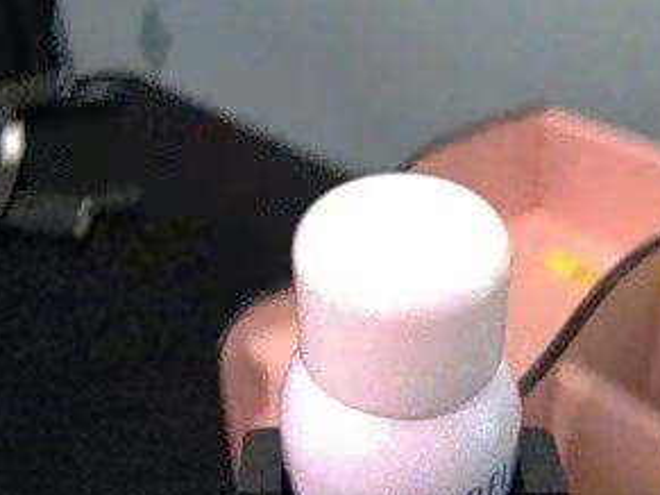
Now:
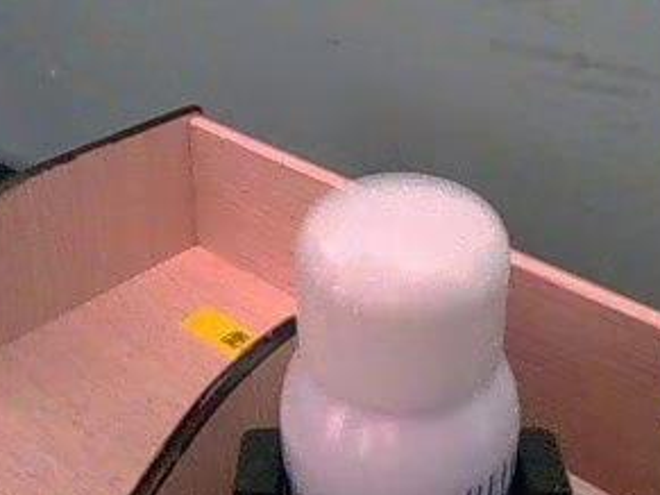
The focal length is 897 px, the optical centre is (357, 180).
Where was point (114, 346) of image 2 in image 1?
hidden
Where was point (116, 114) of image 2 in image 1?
[438, 121]
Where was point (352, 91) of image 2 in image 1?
[658, 100]
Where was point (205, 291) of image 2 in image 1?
[552, 241]
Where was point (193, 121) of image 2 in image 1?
[547, 114]
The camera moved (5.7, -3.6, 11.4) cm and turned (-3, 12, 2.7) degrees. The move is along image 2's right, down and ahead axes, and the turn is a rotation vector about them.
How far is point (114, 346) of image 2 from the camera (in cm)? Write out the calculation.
Same point in image 1: hidden, so can't triangulate
Estimated depth ≈ 29.1 cm
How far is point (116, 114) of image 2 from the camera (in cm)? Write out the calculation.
Same point in image 1: (438, 121)
Lens distortion: small
Corrected for the turn = (438, 121) rotated by (3, -12, -2.7) degrees = (245, 74)
Parallax in x = 245 − 116 = 129 px
Pixels from centre = 245 − 357 = -112 px
Depth = (focal length × move right − pixels from centre × move ahead) / parallax = (897 × 5.7 − (-112) × 11.4) / 129 = (5112.9 − (-1276.8)) / 129 = 6389.7 / 129 = 49.5 cm
